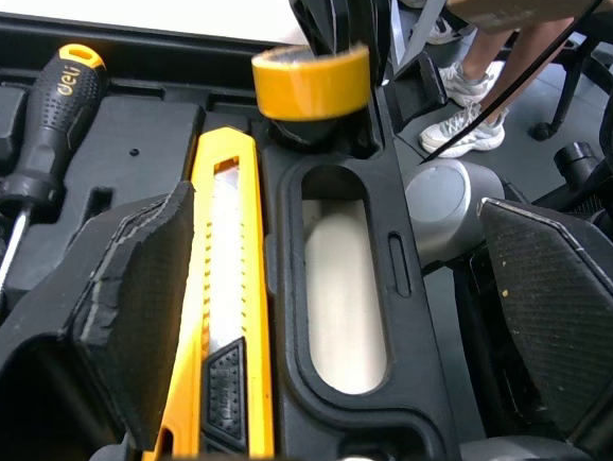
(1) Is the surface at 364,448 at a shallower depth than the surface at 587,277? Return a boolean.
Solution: False
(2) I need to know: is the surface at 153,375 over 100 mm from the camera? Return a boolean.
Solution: False
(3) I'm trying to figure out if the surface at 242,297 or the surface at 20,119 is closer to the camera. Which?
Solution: The surface at 242,297.
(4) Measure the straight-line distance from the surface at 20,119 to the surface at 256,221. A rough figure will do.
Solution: 104 mm.
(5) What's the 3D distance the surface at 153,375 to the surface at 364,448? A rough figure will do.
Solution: 79 mm.
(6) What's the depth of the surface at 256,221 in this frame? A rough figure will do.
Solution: 157 mm.
